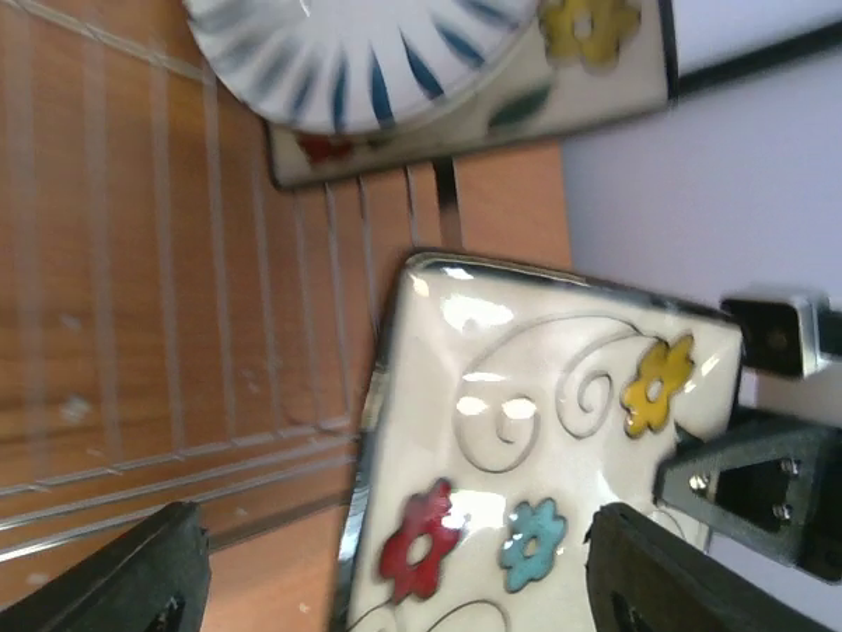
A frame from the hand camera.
jaw tip to the white floral plate at (321,66) distance: 255 millimetres.
